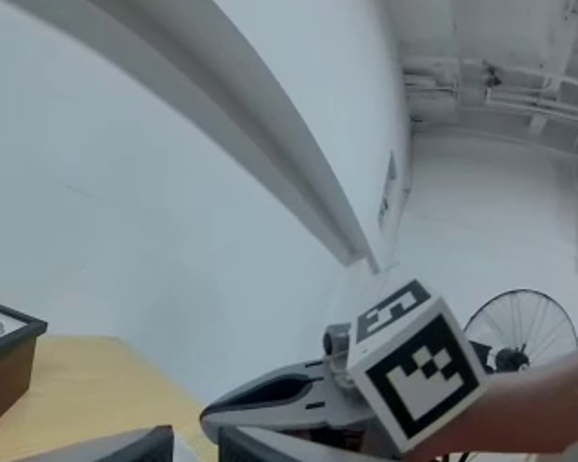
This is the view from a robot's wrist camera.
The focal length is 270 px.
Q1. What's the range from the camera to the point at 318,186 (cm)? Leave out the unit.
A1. 132.2

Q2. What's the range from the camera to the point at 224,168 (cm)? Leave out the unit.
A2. 81.5

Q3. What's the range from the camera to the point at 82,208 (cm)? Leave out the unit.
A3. 44.6

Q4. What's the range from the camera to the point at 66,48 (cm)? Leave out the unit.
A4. 37.6

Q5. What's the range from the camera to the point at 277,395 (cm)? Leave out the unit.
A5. 20.6

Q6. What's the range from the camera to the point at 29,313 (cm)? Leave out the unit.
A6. 35.1

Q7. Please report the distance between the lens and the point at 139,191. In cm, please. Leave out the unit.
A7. 56.3

